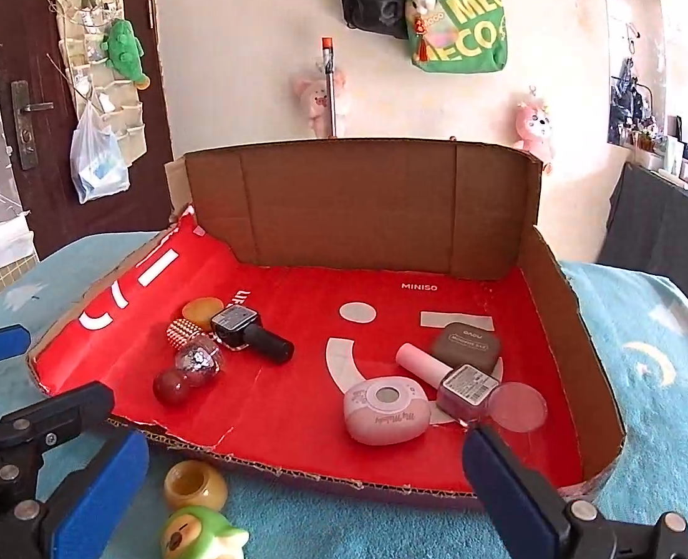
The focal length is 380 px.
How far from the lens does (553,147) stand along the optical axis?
1209 mm

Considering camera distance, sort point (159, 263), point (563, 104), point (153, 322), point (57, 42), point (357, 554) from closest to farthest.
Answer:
point (357, 554)
point (153, 322)
point (159, 263)
point (57, 42)
point (563, 104)

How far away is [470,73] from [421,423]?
1304mm

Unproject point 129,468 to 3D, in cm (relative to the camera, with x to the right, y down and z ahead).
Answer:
(-5.8, 5.1, 8.2)

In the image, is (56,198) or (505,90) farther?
(505,90)

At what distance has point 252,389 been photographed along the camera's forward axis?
0.823ft

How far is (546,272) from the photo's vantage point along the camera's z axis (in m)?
0.264

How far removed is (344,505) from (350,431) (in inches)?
1.71

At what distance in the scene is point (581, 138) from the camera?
1170 millimetres

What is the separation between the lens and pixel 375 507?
0.577 ft

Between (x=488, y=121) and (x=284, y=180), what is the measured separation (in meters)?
1.128

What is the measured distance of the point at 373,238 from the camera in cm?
38.1

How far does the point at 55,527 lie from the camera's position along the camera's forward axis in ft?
0.155

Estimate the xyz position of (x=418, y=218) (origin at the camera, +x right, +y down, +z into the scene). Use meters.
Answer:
(0.072, -0.059, 0.361)

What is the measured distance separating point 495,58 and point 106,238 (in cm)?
118.5

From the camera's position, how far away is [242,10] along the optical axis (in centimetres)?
112.7

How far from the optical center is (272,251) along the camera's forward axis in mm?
411

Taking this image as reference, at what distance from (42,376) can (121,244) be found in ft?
1.263

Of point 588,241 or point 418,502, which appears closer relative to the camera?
point 418,502

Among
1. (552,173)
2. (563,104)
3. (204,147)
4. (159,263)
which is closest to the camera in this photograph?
(159,263)

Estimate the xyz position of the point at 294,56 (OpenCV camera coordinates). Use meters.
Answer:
(-0.154, -0.809, 1.203)

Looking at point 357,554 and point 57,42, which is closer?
point 357,554

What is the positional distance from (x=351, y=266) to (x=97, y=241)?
46.4cm
